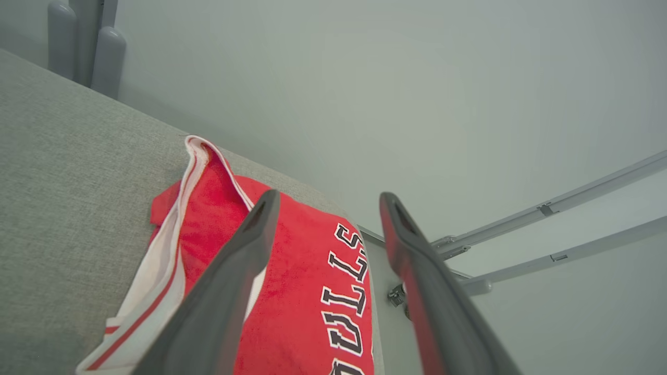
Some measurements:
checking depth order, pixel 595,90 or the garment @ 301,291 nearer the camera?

the garment @ 301,291

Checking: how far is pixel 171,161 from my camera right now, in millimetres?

218mm

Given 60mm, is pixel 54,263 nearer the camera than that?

no

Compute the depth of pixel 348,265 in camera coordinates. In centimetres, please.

25cm

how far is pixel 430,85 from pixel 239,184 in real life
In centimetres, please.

39cm

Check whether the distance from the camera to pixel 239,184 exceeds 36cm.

no

